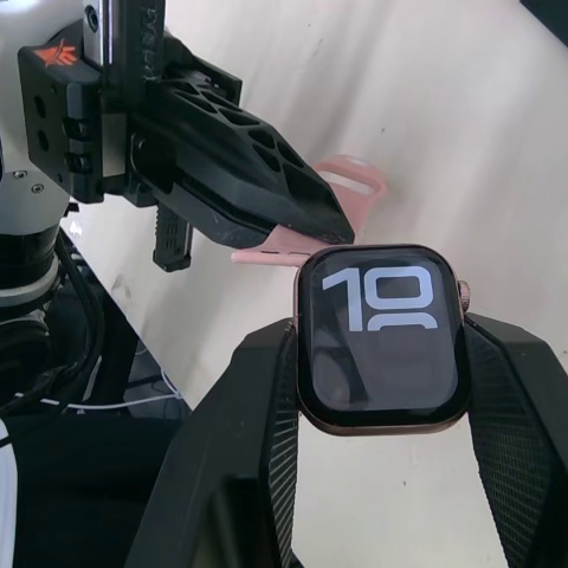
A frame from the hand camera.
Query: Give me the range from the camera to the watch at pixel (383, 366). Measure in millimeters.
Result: 91 mm
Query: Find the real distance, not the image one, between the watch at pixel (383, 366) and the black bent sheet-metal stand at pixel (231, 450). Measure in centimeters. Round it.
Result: 4 cm
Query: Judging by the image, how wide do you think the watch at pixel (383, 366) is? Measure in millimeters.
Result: 33 mm
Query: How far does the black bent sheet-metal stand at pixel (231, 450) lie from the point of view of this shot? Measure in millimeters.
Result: 61 mm
